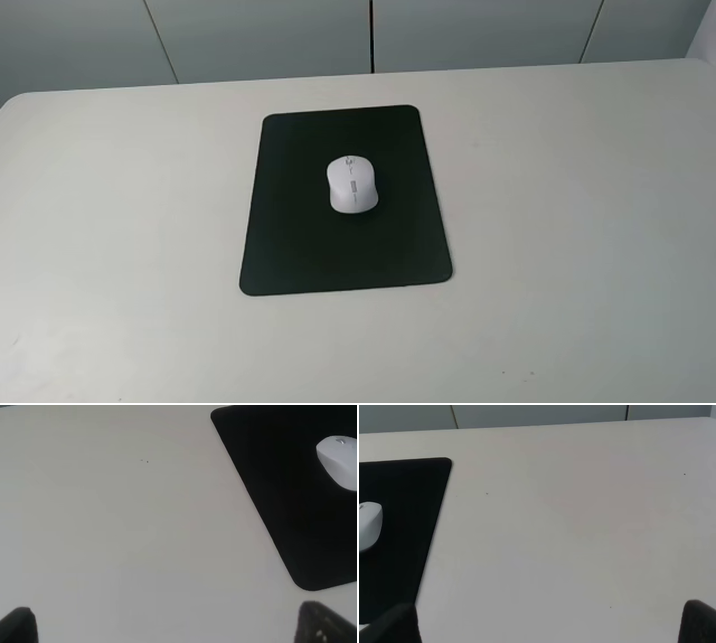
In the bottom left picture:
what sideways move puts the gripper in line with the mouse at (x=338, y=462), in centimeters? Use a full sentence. With respect to the gripper tips, the lateral displacement of the mouse at (x=338, y=462) is 22.6 cm to the right.
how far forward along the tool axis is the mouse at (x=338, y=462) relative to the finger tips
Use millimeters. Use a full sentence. In the gripper's forward direction, the gap from the tips to the mouse at (x=338, y=462) measures 371 mm.
